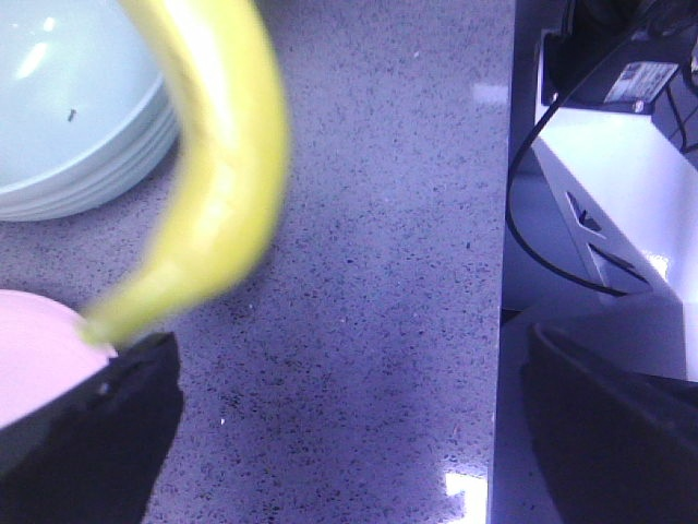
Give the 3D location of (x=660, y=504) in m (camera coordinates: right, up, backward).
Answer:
(0.041, -0.035, -0.072)

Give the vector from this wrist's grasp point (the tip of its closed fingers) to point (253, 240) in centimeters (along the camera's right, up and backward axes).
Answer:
(-2.4, 3.3, -1.9)

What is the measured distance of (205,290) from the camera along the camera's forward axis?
0.14 meters

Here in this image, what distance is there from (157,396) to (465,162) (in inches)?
11.34

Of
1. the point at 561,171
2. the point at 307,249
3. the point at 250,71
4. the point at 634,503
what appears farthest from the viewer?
the point at 561,171

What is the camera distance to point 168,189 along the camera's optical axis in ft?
1.17

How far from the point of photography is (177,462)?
0.29 metres

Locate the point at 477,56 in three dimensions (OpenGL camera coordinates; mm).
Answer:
(91, 131, -386)

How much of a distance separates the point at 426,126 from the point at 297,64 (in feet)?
0.35

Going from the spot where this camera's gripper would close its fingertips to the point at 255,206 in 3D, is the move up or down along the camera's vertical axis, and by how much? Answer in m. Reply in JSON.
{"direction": "up", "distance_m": 0.041}

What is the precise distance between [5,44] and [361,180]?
257 millimetres

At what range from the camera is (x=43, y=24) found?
0.37 meters

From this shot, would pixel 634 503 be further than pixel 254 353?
No

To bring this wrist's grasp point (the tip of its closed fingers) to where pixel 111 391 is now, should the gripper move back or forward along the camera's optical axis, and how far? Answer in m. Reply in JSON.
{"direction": "back", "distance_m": 0.031}

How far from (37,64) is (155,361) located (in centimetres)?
35.8

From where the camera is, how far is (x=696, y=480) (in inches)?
2.56

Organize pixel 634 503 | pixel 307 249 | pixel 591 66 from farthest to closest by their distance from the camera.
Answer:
pixel 591 66 > pixel 307 249 > pixel 634 503

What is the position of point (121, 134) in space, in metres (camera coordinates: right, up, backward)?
(-0.109, 0.050, -0.260)

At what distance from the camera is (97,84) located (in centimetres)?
37.7

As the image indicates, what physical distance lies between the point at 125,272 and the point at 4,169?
0.10 meters

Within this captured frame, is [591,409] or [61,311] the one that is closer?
[591,409]

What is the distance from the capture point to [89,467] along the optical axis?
0.08m

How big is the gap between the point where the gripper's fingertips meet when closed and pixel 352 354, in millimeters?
196

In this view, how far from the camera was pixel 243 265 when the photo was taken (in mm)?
137

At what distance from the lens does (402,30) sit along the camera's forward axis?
399 mm
